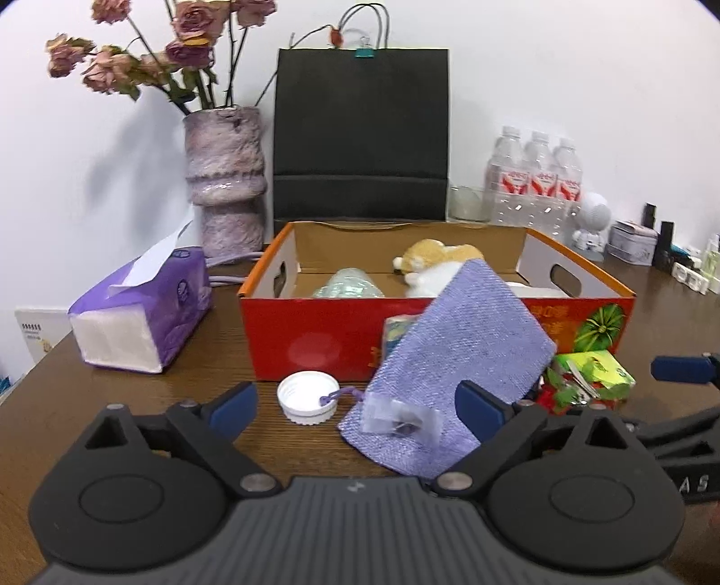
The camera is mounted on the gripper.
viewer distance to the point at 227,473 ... 6.1 cm
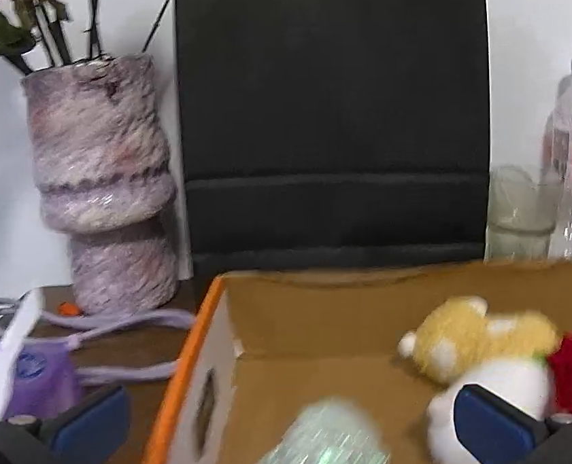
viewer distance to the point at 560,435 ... 8.2 cm
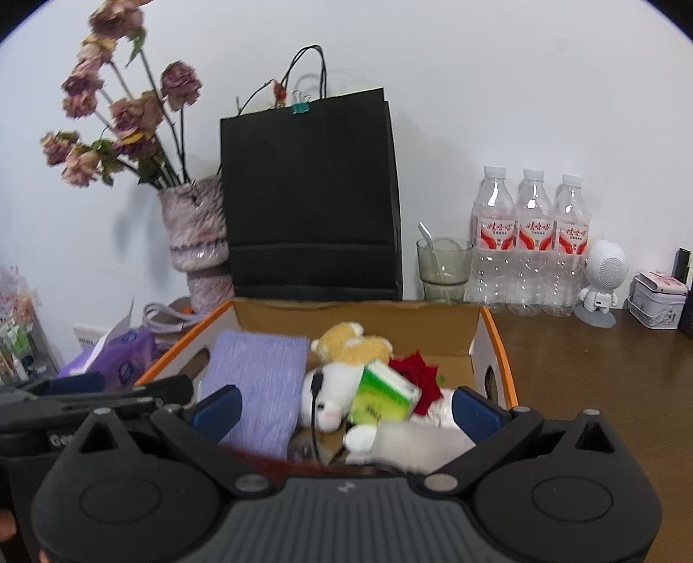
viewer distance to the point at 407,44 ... 36.2 cm
